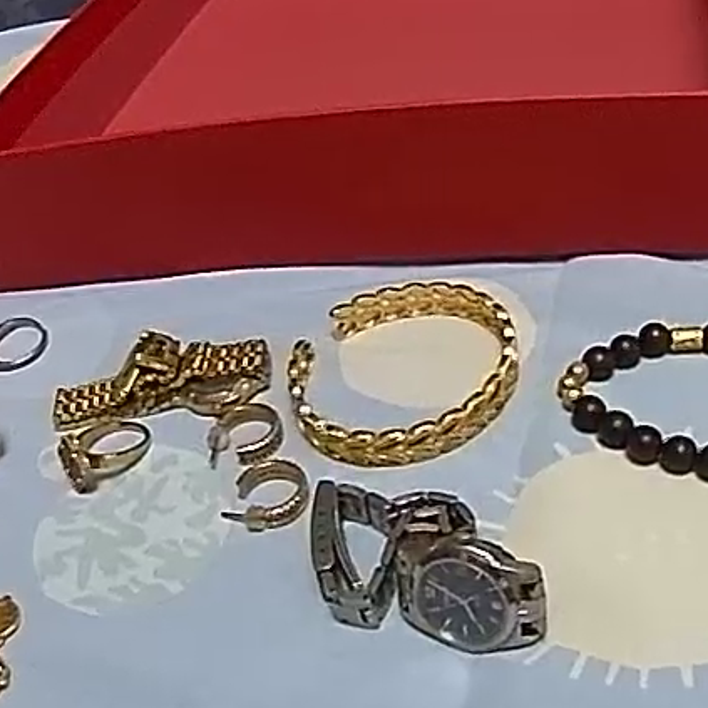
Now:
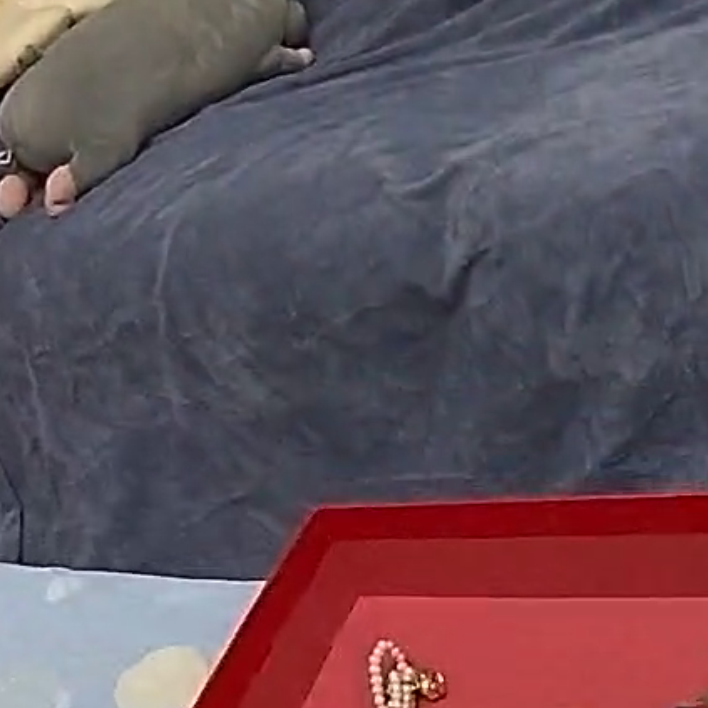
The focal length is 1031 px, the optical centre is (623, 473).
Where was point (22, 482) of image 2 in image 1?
out of view
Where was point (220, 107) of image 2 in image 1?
out of view
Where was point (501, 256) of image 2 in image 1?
out of view
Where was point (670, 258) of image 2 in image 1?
out of view
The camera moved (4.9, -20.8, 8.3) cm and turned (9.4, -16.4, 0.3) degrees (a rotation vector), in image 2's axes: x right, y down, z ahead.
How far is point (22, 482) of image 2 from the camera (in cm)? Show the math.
In image 1: out of view, so can't triangulate
Depth by eye ≈ 114.9 cm
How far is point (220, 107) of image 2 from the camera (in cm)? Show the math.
In image 1: out of view, so can't triangulate
Depth by eye ≈ 112.1 cm
